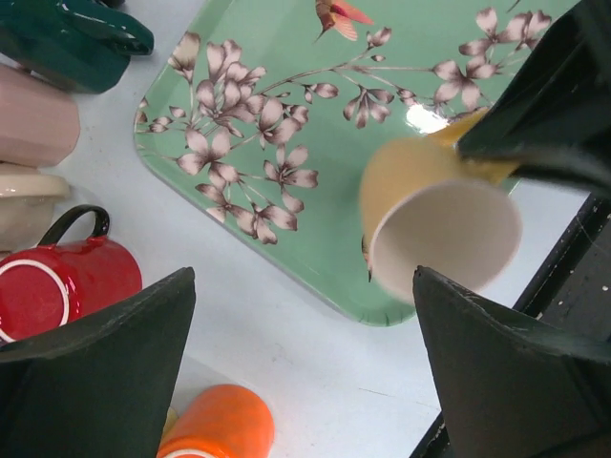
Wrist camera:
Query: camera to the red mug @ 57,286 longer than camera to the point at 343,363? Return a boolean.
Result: false
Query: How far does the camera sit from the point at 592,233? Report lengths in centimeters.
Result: 32 centimeters
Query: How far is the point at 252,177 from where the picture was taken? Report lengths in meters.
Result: 0.34 meters
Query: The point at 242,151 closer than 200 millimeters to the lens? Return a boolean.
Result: false
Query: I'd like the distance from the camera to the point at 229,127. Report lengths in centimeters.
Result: 34 centimeters
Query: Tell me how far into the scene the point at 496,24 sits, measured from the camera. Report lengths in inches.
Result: 12 inches
